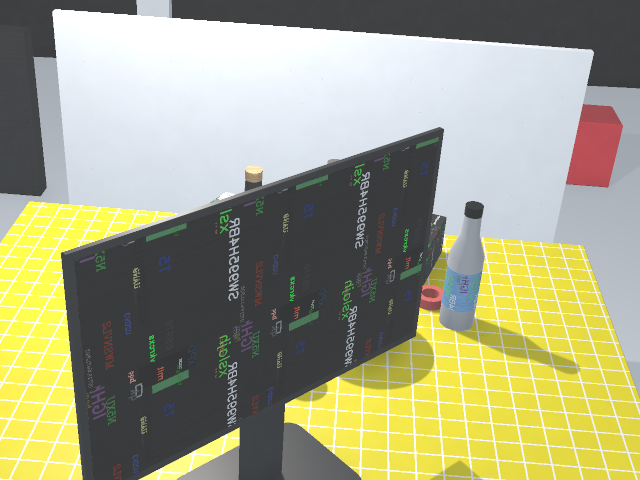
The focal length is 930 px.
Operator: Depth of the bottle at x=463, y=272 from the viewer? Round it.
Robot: 1.5 m.
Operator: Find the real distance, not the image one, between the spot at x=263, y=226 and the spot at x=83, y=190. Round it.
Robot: 1.3 m.
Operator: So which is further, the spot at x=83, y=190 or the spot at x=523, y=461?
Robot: The spot at x=83, y=190.
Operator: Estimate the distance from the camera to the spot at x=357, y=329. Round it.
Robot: 1.2 m.
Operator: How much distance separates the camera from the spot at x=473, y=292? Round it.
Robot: 1.6 m.
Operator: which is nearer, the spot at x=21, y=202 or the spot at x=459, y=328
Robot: The spot at x=459, y=328.
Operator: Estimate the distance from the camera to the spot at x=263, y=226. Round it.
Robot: 1.0 m.
